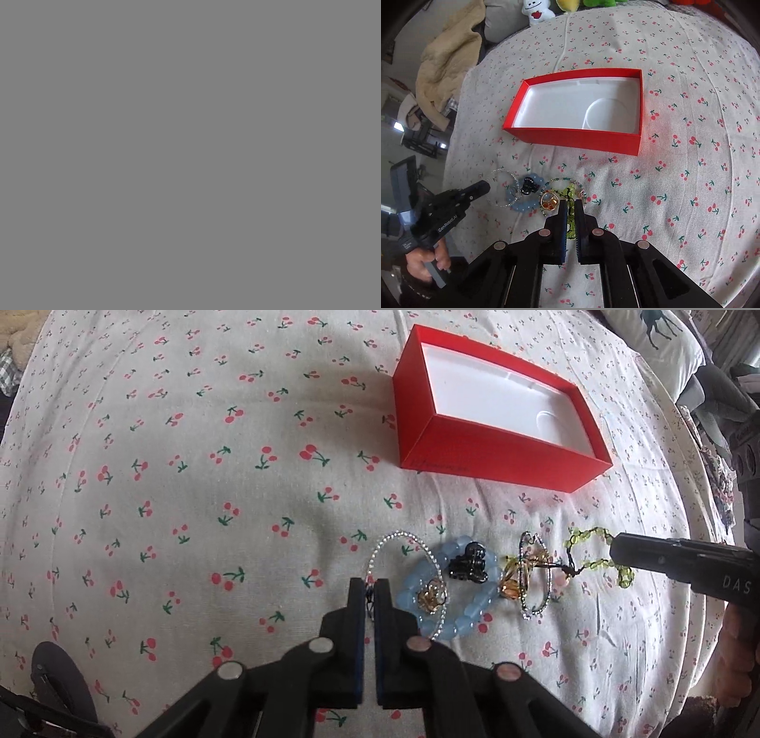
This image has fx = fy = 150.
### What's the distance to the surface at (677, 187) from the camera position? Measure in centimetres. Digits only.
13.1

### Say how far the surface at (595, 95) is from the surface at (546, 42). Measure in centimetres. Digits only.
28.1

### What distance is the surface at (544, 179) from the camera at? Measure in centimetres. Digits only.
20.4

